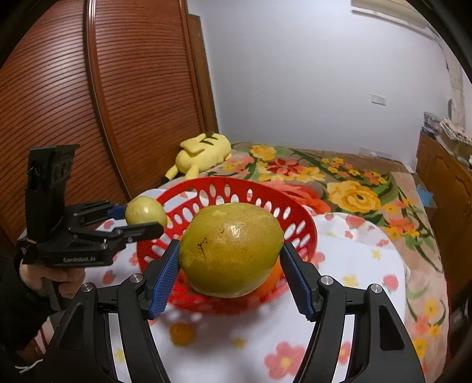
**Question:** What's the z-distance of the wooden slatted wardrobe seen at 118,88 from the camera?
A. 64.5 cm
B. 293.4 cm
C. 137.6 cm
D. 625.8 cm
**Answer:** A. 64.5 cm

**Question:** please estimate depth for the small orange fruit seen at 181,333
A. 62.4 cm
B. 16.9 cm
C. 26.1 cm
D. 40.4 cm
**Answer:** B. 16.9 cm

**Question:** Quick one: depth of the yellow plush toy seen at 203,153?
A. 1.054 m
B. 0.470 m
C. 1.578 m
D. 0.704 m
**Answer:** A. 1.054 m

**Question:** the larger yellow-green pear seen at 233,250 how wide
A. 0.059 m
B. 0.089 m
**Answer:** A. 0.059 m

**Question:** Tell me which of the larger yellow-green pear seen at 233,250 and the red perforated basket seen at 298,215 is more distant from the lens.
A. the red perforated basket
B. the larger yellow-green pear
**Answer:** A. the red perforated basket

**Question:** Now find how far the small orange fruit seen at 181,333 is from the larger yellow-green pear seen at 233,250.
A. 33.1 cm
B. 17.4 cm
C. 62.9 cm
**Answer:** B. 17.4 cm

